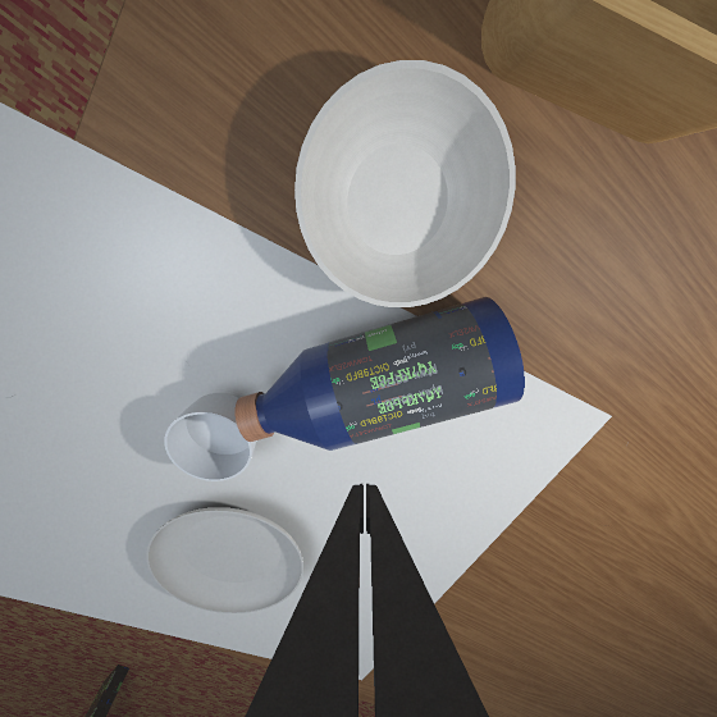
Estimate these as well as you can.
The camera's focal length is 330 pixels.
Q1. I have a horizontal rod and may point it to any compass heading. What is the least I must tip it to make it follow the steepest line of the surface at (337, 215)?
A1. 39 degrees

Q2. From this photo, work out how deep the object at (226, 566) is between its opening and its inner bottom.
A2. 1.5 cm

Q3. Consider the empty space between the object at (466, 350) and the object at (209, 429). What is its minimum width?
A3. 0.7 cm

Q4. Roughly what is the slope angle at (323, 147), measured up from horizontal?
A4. 59 degrees

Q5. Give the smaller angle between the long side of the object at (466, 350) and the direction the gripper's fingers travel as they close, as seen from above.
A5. 16 degrees

